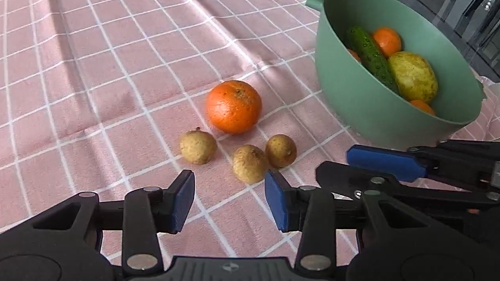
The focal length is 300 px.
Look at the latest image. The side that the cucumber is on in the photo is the right.
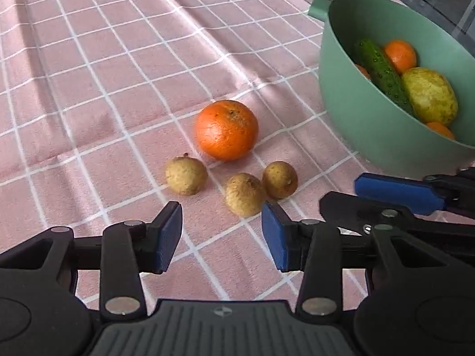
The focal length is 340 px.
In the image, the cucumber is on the right.
